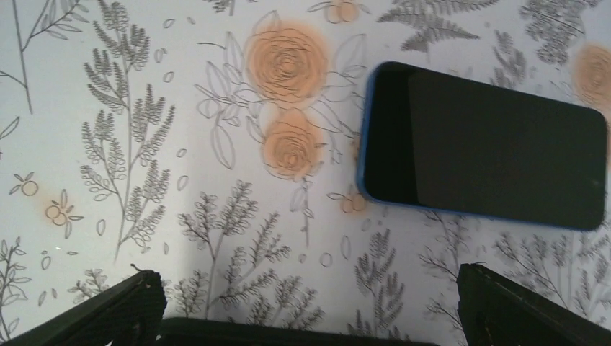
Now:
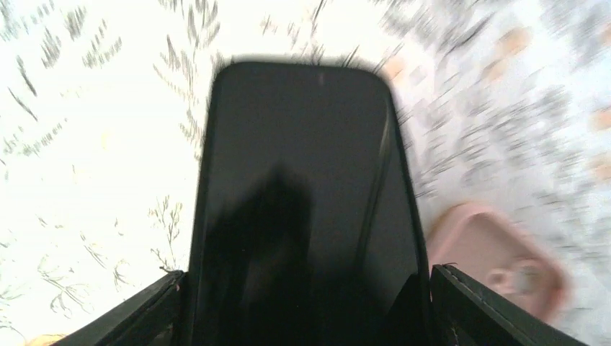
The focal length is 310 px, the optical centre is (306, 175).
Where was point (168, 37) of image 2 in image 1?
[358, 311]
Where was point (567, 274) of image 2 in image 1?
out of view
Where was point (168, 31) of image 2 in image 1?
[360, 306]
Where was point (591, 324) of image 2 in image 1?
out of view
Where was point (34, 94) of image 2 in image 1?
out of view
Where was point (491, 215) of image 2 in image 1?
out of view
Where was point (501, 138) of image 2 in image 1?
out of view
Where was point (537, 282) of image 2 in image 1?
out of view
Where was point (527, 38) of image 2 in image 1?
out of view
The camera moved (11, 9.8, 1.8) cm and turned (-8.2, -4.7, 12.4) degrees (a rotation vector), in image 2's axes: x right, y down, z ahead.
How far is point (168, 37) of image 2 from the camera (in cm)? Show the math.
In image 1: (358, 311)
Lens distortion: small
With the camera's turn undone = (358, 311) rotated by (8.2, 4.7, -12.4) degrees = (404, 247)
Shift in x = 404 - 168 = 236 px
Pixels from centre = 404 - 306 = 98 px
Depth = (focal length * move right - pixels from centre * move ahead) / shift = (310 * 11 - 98 * 1.8) / 236 = (3410 - 176.4) / 236 = 3233.6 / 236 = 13.7 cm
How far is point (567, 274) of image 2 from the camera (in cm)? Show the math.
In image 1: out of view, so can't triangulate
Estimated depth ≈ 17.0 cm
